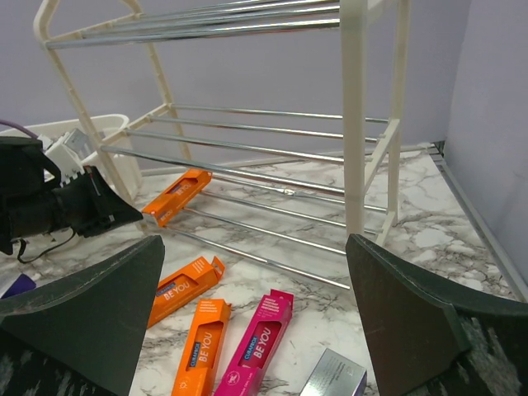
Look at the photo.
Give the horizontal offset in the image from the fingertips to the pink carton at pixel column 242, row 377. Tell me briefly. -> Estimate: 2.0 centimetres to the left.
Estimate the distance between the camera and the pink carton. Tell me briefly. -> The pink carton sits about 36.1 centimetres away.
